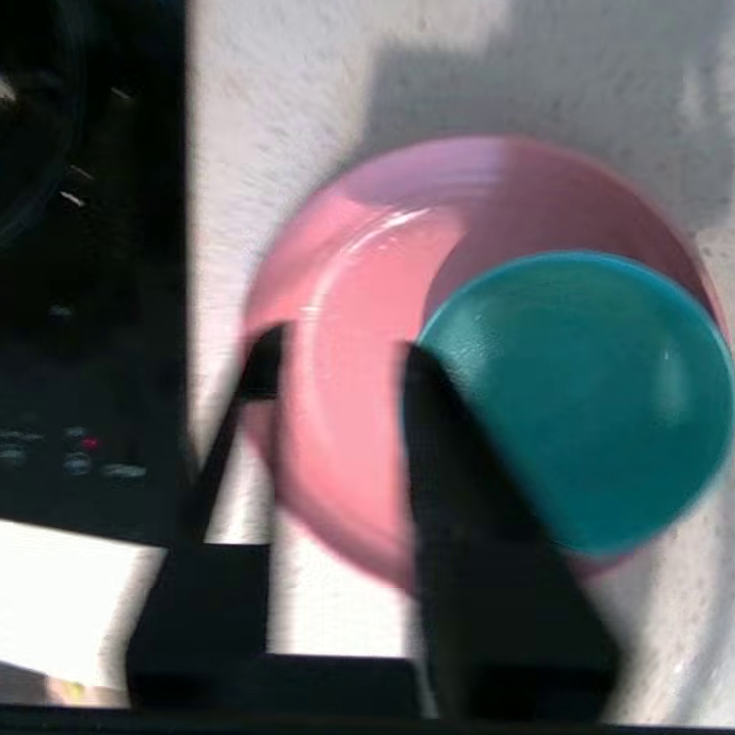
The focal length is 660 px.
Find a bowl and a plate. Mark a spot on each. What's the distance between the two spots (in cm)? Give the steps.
Bowl: at (582, 397), depth: about 26.0 cm
Plate: at (356, 266), depth: about 29.8 cm
Gap across the image: about 10.2 cm
Depth gap = 29.8 - 26.0 = 3.8 cm
Total distance = sqrt(gap across the image^2 + depth gap^2) = sqrt(10.2^2 + 3.8^2) = 10.9 cm
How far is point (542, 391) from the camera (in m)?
0.265
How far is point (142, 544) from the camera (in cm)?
37.4
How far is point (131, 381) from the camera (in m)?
0.355
